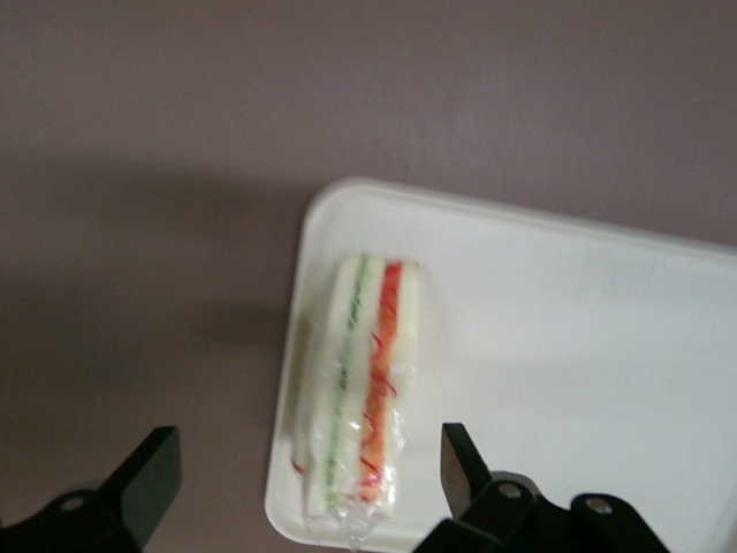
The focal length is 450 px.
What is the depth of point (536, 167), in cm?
27.7
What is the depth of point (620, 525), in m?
0.093
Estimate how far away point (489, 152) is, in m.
0.273
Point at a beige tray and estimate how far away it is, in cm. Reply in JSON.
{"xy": [575, 334], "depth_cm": 30.6}
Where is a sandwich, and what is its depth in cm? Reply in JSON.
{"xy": [363, 381], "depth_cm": 23.2}
